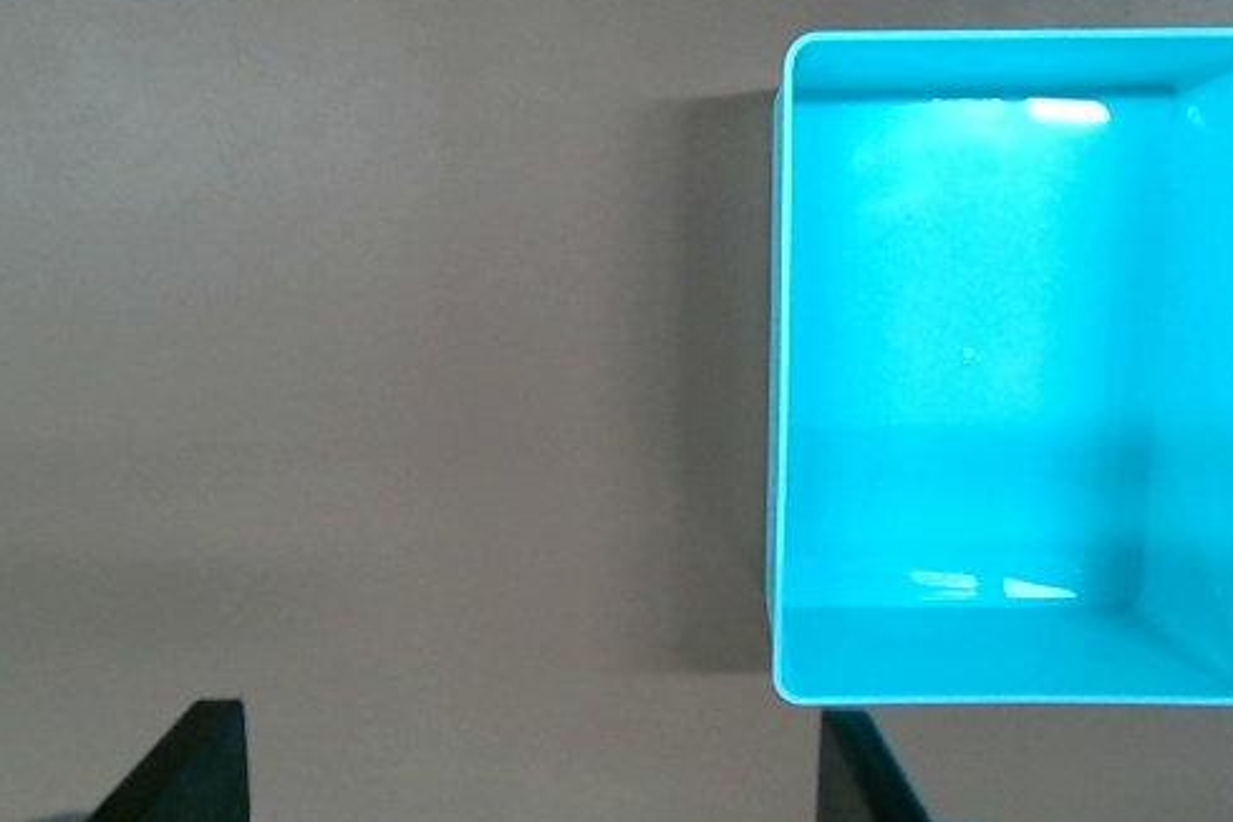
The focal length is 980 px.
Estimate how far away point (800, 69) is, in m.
0.469
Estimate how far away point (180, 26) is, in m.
0.539
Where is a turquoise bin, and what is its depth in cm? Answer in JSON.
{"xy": [1014, 651], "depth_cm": 52.7}
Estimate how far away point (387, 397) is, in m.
0.569
